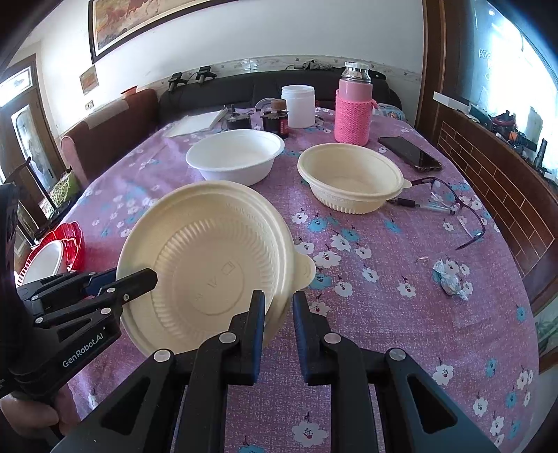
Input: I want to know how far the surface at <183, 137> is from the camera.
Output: Depth: 534 mm.
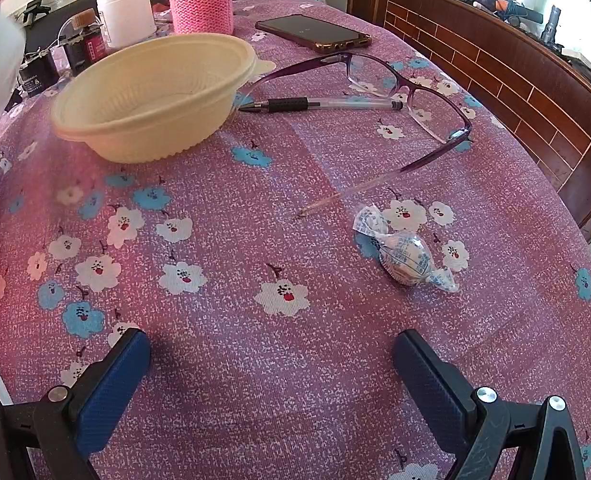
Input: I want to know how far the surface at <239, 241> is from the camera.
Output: Depth: 138 mm.
